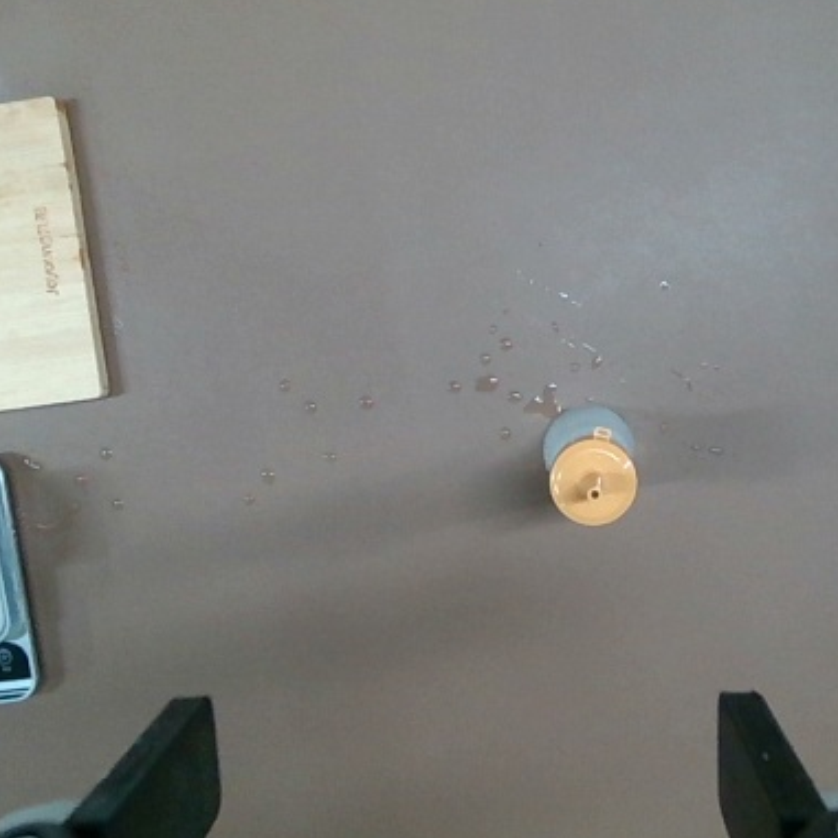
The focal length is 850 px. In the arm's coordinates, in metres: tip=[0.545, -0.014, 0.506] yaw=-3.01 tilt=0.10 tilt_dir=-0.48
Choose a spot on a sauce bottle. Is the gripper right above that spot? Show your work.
Sauce bottle: at (588, 471)
Where the gripper would land: (558, 436)
Offset right in the image ~ 0.022 m
Offset up in the image ~ -0.007 m
Image right, in the arm's axes = (cos(yaw), sin(yaw)) = (cos(-3.01), sin(-3.01)) = (-0.991, -0.131)
Image up, in the arm's axes = (-sin(yaw), cos(yaw)) = (0.131, -0.991)
Move = offset right * image right + offset up * image up = 0.022 * (-0.991, -0.131) + (-0.007) * (0.131, -0.991) = (-0.023, 0.004) m
Goal = tip + move = (0.545, -0.014) + (-0.023, 0.004) = (0.522, -0.010) m
Distance to move = sqrt((-0.023)**2 + 0.004**2) = 0.023 m
Lined up (within 0.02 m)? 0.023 >= 0.02, so no
